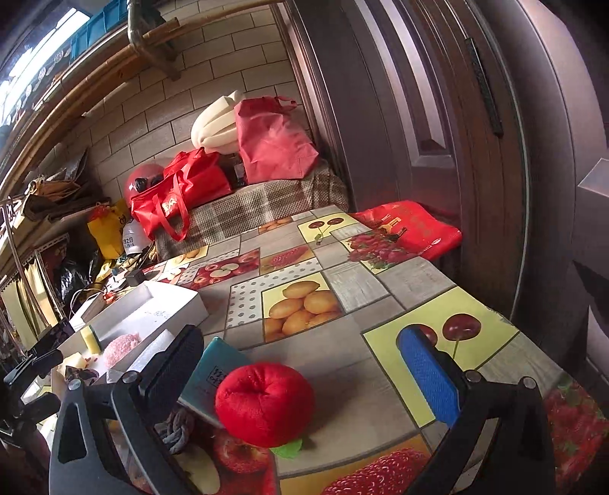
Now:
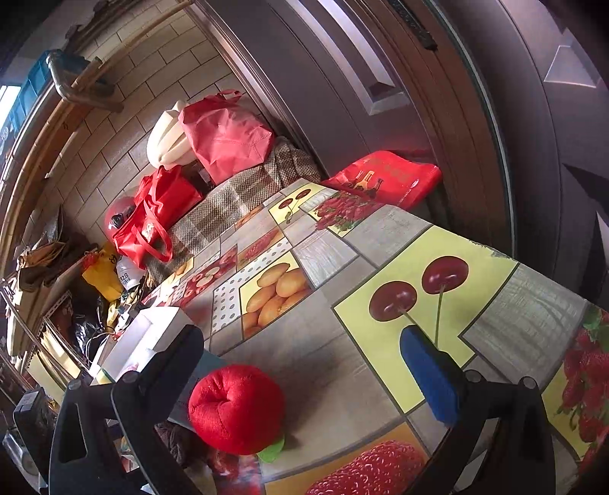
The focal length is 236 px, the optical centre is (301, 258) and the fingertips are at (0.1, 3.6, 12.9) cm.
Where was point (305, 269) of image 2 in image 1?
[336, 293]
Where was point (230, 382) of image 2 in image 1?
[274, 378]
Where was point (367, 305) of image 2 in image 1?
[394, 338]
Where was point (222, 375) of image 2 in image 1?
[264, 369]
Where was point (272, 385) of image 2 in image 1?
[309, 388]
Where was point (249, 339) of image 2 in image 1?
[271, 342]
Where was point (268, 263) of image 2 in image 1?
[296, 277]
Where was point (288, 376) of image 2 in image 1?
[317, 385]
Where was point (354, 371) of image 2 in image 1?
[379, 390]
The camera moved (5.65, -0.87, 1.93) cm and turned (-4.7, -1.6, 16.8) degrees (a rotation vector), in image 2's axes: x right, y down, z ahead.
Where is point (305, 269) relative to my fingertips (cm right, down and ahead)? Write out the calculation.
Match in image 1: (336, 293)
Lens distortion: small
Corrected for the turn = (336, 293) rotated by (4.7, 1.6, -16.8) degrees = (348, 261)
Parallax in x = 348 - 305 = 43 px
Pixels from centre = 348 - 301 = 47 px
Depth = (focal length * move right - pixels from centre * move ahead) / parallax = (236 * 5.65 - 47 * 1.93) / 43 = (1333.4 - 90.71) / 43 = 1242.69 / 43 = 28.9 cm
Right of the camera = (x - centre x) * depth / focal length = (305 - 301) * 28.9 / 236 = 0.5 cm
Down from the camera = (y - centre y) * depth / focal length = (269 - 258) * 28.9 / 236 = 1.3 cm
Offset = (right, down, depth) - fingertips = (0.5, 1.3, 28.9) - (0.1, 3.6, 12.9) = (0.4, -2.3, 16.0) cm
Is that point where the fingertips would close? no
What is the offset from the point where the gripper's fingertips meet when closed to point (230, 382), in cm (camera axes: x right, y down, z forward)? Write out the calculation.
Match in image 1: (274, 378)
Lens distortion: too large to triangulate
Depth by eye ≈ 13.4 cm
Right of the camera ≈ -4.7 cm
Down from the camera ≈ 8.2 cm
Offset = (right, down, depth) - fingertips = (-4.7, 8.2, 13.4) - (0.1, 3.6, 12.9) = (-4.8, 4.6, 0.5) cm
Is that point where the fingertips would close? no
